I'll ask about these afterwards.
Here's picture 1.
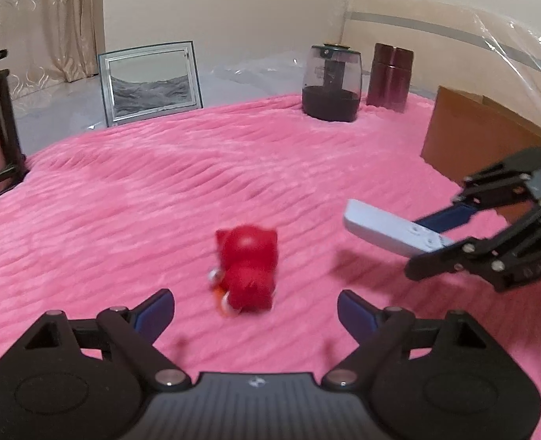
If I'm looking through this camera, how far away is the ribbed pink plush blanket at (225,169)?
Approximately 330 millimetres.
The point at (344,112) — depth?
Approximately 545 millimetres.
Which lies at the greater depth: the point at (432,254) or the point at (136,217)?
The point at (136,217).
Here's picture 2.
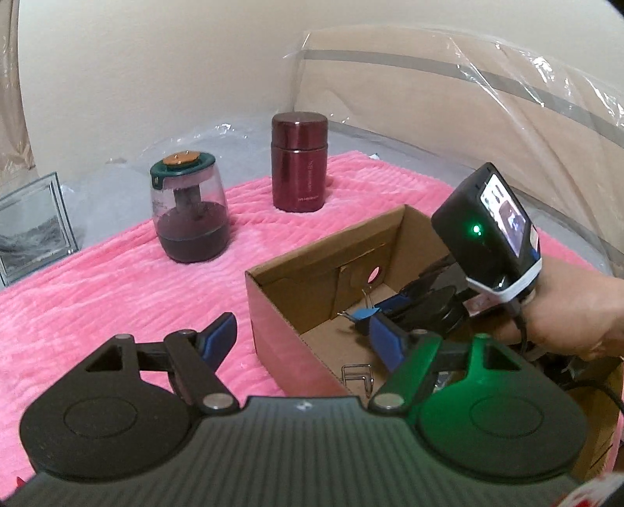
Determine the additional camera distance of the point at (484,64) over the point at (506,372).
Approximately 590 millimetres.
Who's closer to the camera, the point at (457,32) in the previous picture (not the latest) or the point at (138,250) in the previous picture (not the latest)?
The point at (138,250) in the previous picture (not the latest).
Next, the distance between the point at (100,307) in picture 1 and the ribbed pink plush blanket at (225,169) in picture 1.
Approximately 204 millimetres.
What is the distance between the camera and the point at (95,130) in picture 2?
Approximately 791 millimetres.
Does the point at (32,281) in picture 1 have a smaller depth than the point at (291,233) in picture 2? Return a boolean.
True
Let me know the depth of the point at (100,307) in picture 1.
Approximately 185 millimetres.
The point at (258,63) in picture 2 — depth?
Approximately 1098 millimetres.
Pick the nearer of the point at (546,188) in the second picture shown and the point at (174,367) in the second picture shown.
The point at (174,367) in the second picture shown.
